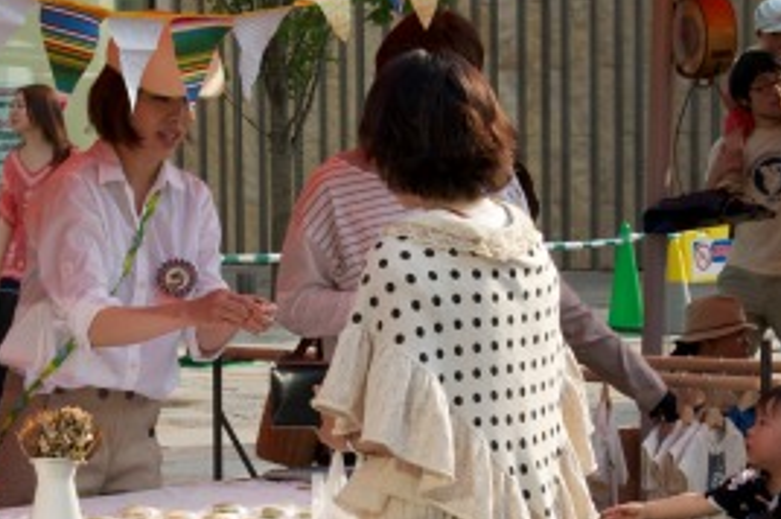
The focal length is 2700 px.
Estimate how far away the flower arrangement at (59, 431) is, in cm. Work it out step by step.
Opposite edges: (19, 435), (98, 435)
Real size ≈ 15.1 cm
Apparent size = 98 - 19 = 79 px
Depth = focal length * real size / apparent size = 2700 * 15.1 / 79 = 516.1 cm
